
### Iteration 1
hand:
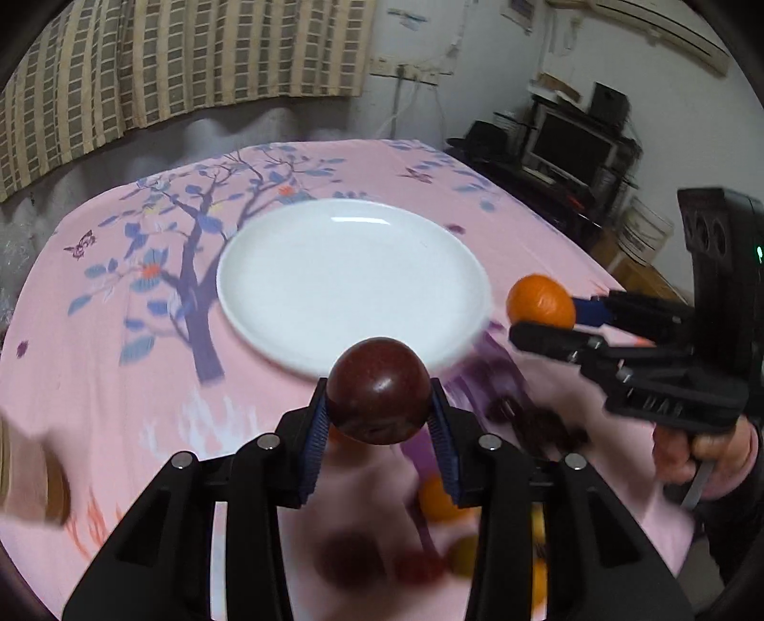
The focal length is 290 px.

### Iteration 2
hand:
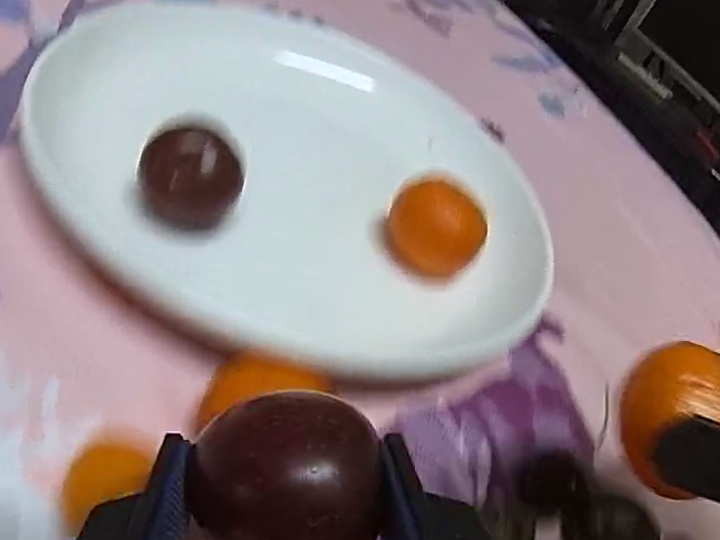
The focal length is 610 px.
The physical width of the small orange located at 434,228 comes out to 4.4 cm.
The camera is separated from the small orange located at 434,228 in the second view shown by 24.8 cm.
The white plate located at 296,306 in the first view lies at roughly 25.4 cm from the camera.
